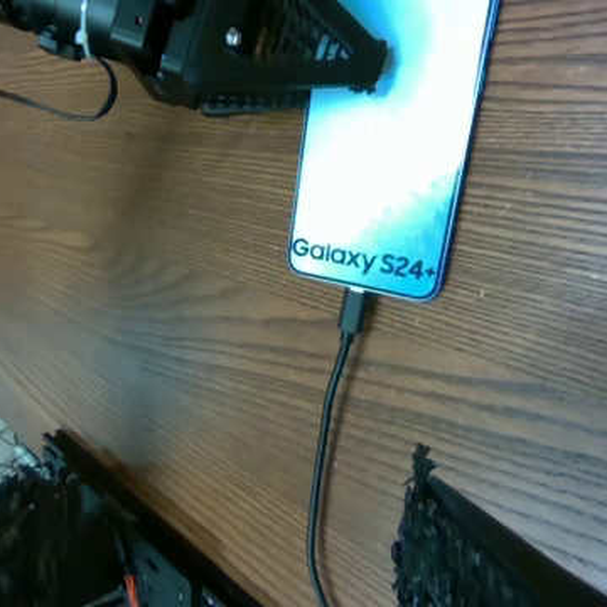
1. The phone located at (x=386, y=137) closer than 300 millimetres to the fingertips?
yep
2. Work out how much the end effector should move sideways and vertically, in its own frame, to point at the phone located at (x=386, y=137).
right: 67 millimetres / up: 35 millimetres
